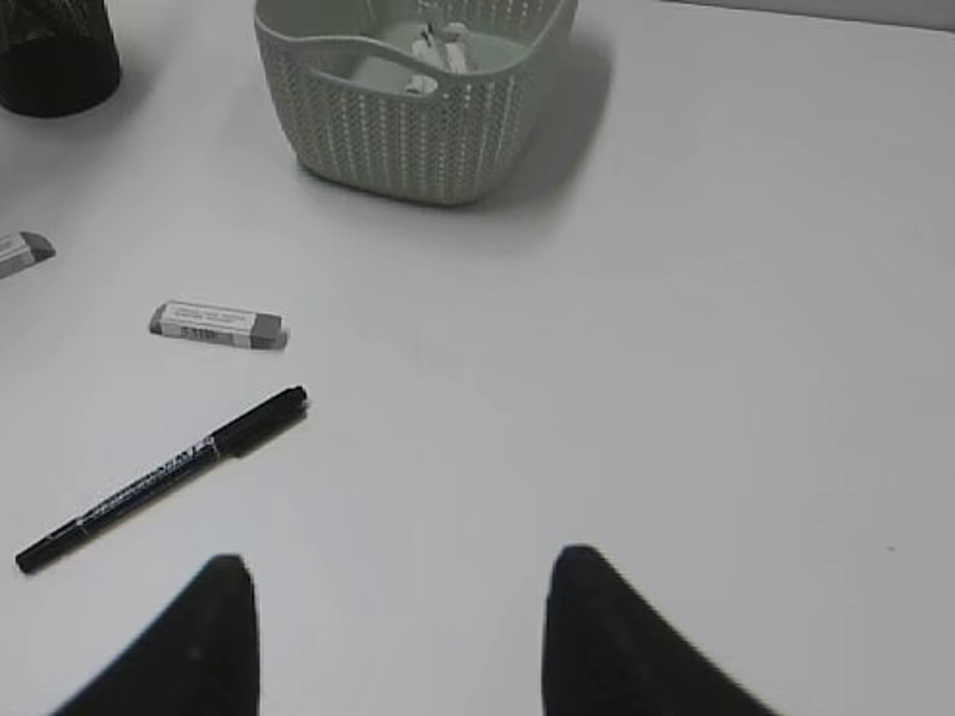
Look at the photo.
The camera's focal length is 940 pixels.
Compute the distance between the fingertips and the basket seen at (x=412, y=114).
Answer:
0.381 m
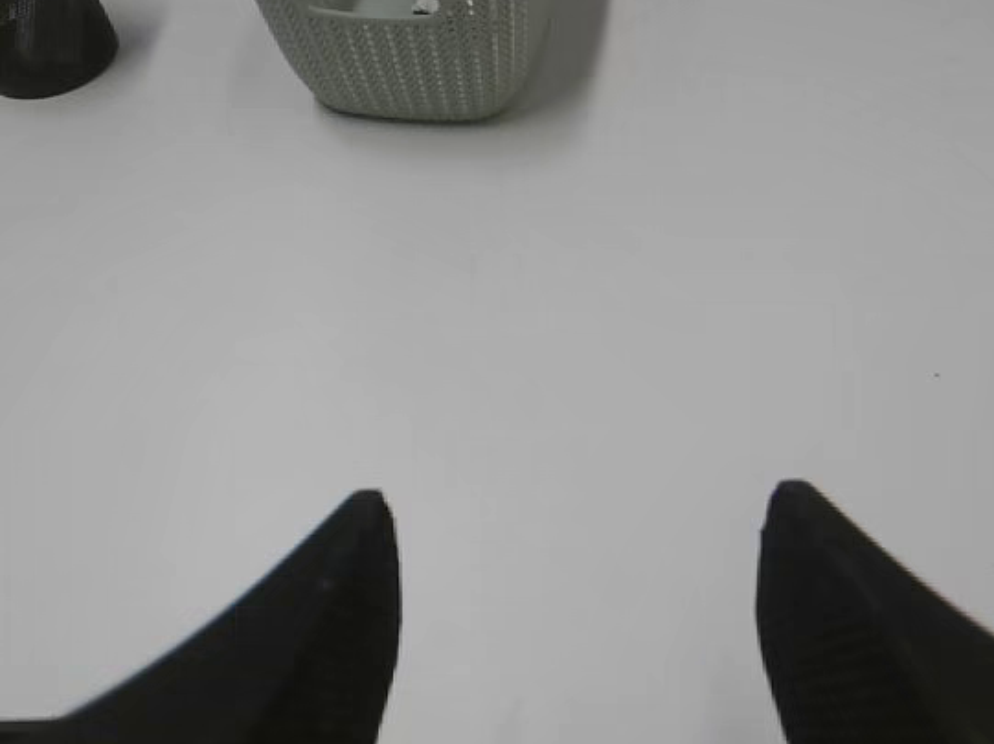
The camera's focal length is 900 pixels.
Compute the distance between the fingertips and the basket seen at (x=406, y=43).
Answer:
0.381 m
